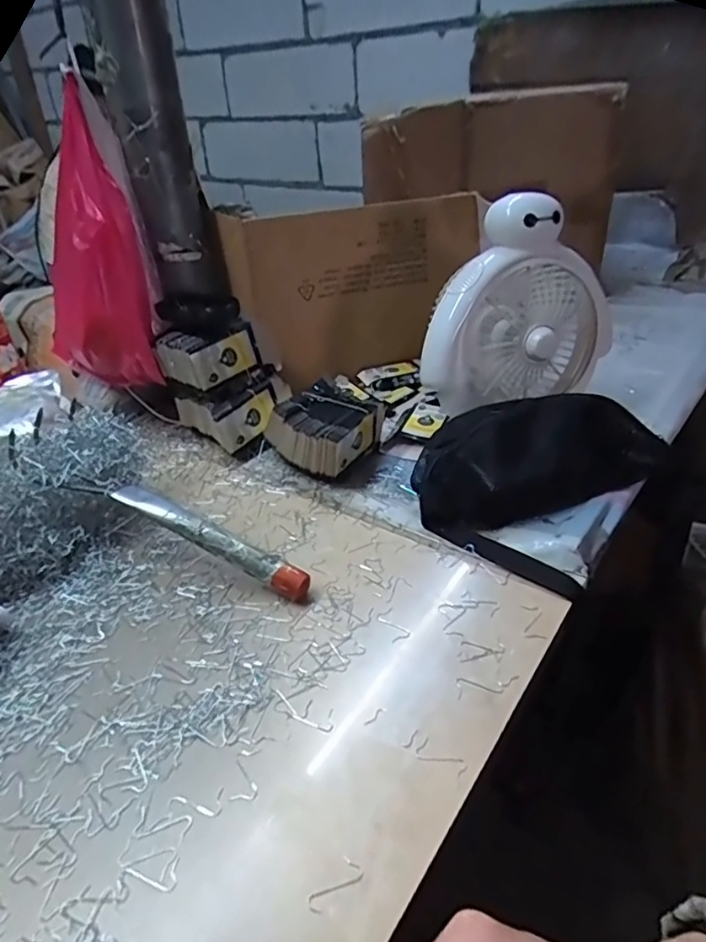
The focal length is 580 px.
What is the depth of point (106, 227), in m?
0.621
